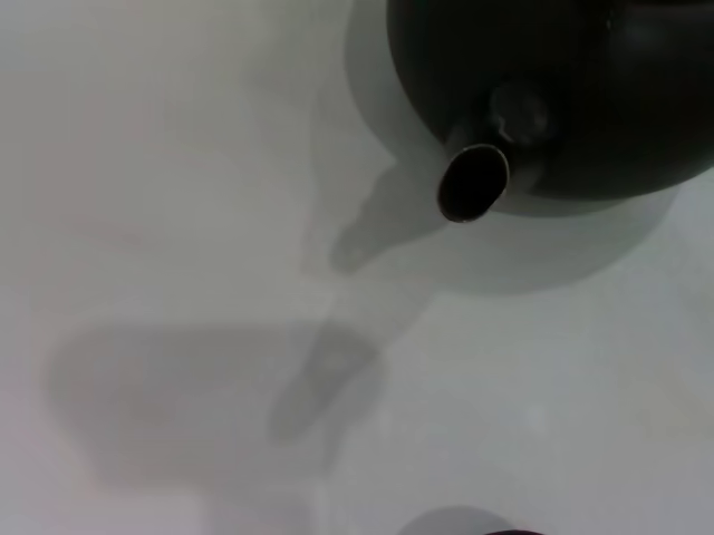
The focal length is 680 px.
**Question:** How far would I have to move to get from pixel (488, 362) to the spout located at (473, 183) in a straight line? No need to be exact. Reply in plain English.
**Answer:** It's about 8 centimetres.

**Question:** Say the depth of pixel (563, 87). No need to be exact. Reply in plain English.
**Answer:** 16 centimetres.

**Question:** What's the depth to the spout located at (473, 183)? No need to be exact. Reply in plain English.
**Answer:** That's 14 centimetres.

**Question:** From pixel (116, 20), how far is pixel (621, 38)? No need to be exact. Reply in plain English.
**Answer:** Close to 18 centimetres.

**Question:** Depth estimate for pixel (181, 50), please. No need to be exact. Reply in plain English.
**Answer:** About 25 centimetres from the camera.

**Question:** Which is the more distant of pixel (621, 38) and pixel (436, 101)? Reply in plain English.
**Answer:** Pixel (436, 101) is the more distant one.

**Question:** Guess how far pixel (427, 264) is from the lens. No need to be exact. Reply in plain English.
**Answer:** The camera is 22 centimetres from pixel (427, 264).

